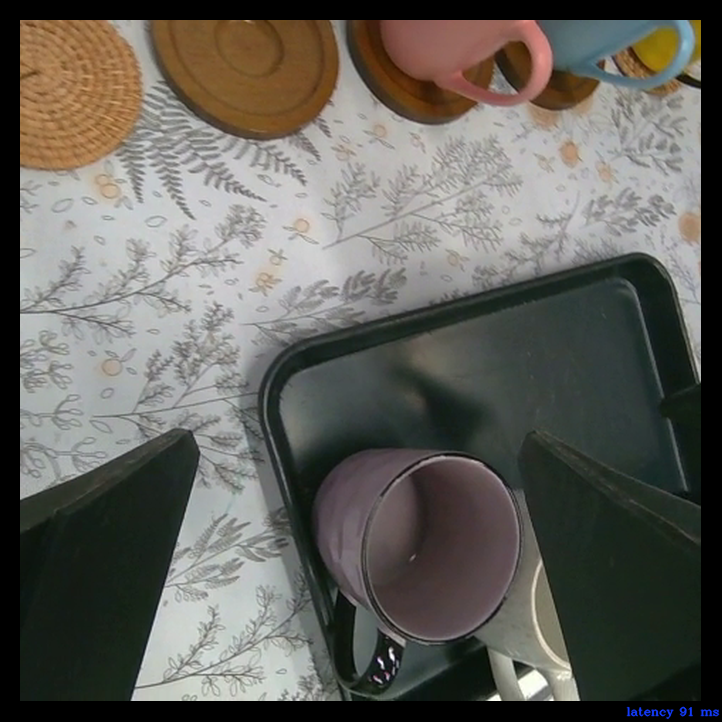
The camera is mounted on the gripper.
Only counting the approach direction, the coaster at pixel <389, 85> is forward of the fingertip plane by 28 centimetres.
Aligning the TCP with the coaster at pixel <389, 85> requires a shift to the right.
